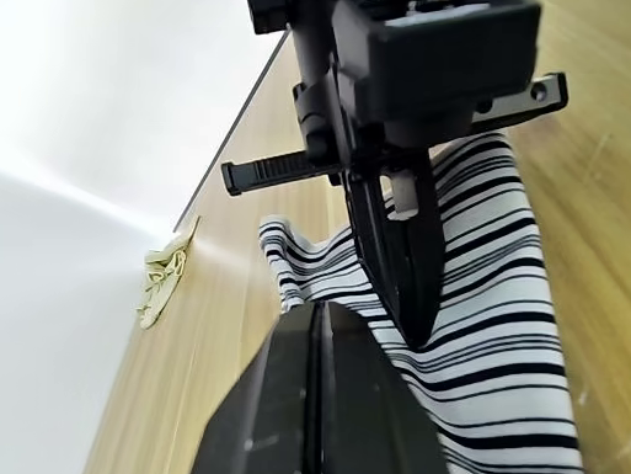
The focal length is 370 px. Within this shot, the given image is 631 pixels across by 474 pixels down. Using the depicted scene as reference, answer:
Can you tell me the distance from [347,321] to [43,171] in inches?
39.09

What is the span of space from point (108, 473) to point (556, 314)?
0.632 metres

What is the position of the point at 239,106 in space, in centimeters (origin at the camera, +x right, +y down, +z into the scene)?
(-16.0, -27.1, 80.7)

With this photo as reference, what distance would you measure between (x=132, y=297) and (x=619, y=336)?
0.881 m

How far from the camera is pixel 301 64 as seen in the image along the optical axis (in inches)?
6.58

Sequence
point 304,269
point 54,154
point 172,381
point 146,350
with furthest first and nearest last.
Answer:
1. point 54,154
2. point 146,350
3. point 172,381
4. point 304,269

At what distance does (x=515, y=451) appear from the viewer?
116mm

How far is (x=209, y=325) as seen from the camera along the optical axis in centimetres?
42.0

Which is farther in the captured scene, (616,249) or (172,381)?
(172,381)

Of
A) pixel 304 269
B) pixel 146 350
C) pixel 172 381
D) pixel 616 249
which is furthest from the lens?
pixel 146 350

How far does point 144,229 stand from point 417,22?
3.162 feet

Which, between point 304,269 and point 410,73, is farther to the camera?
point 304,269

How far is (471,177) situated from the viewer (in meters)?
0.177

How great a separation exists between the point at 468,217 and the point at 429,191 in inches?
1.07

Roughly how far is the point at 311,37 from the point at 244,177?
6.5 cm

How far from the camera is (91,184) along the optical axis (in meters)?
0.876

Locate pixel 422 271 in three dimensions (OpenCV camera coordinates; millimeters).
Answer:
(46, 15, 159)

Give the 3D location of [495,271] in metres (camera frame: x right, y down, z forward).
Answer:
(0.072, 0.014, 0.150)

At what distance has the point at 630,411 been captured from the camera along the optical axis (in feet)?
0.322

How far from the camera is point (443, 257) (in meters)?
0.161

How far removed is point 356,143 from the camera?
0.143 metres

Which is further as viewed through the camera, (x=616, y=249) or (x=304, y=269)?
(x=304, y=269)

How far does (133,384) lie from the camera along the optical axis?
62.4 cm
